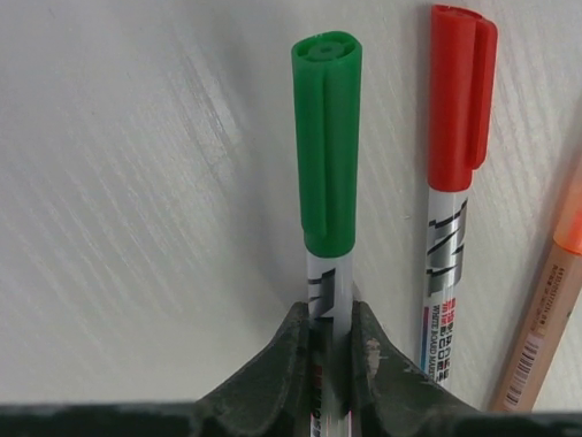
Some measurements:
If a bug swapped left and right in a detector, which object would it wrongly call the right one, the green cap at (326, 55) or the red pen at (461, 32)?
the green cap
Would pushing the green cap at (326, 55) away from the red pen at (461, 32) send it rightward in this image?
no
